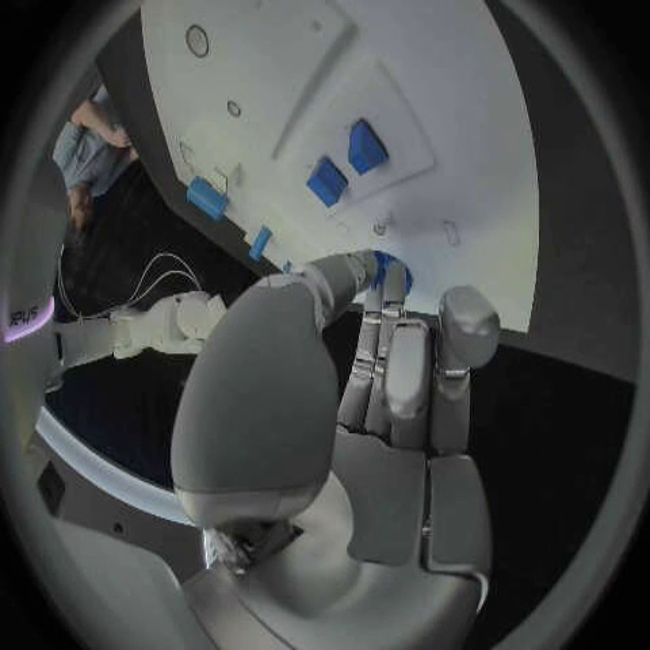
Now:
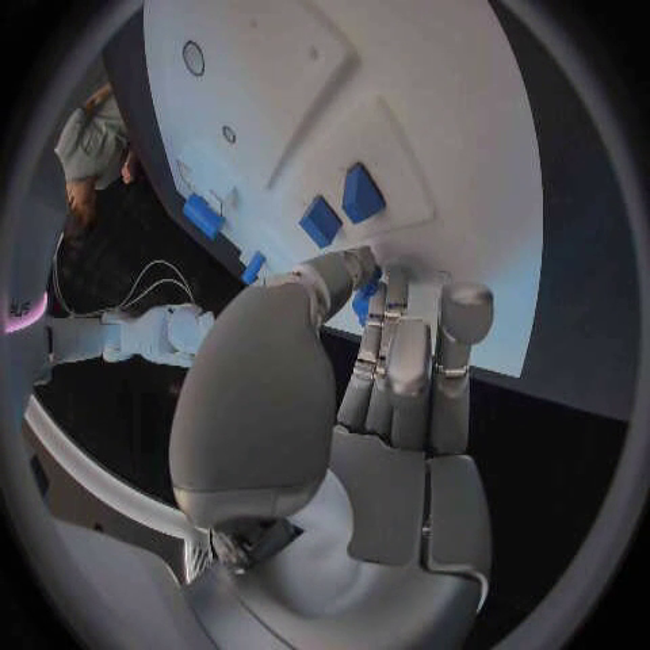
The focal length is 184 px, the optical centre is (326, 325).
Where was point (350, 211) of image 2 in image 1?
[355, 163]
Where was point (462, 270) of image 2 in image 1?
[465, 217]
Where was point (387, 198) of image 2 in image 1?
[390, 150]
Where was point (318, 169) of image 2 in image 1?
[323, 131]
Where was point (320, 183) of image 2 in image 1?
[325, 144]
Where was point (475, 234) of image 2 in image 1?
[474, 180]
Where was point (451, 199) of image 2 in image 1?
[449, 147]
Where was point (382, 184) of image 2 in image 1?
[384, 138]
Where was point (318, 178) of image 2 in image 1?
[323, 139]
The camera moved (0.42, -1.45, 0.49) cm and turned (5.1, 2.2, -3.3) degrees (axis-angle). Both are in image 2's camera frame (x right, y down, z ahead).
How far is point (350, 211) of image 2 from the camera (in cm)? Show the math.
Same point in image 1: (355, 163)
Lens distortion: too large to triangulate
Depth ≈ 7.9 cm
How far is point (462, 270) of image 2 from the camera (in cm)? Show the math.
Same point in image 1: (465, 217)
Lens distortion: too large to triangulate
Depth ≈ 9.4 cm
